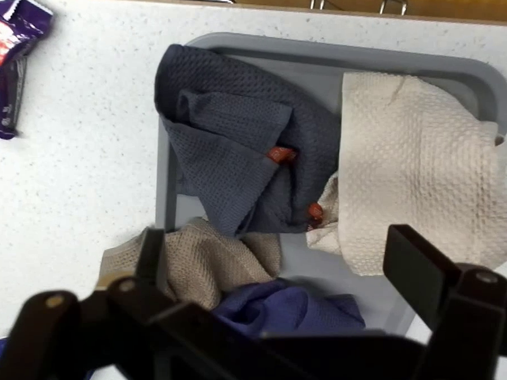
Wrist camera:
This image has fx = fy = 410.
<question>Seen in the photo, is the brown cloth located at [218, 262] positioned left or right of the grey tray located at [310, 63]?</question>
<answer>Left</answer>
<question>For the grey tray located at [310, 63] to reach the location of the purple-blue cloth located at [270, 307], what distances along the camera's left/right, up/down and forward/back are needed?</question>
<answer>Left by 16 mm, down by 241 mm, forward by 107 mm</answer>
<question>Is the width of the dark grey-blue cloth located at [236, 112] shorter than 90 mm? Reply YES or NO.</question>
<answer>NO</answer>
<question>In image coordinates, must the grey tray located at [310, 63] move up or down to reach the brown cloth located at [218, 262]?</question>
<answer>Down</answer>
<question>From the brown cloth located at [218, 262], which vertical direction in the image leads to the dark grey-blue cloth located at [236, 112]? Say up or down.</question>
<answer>Up</answer>
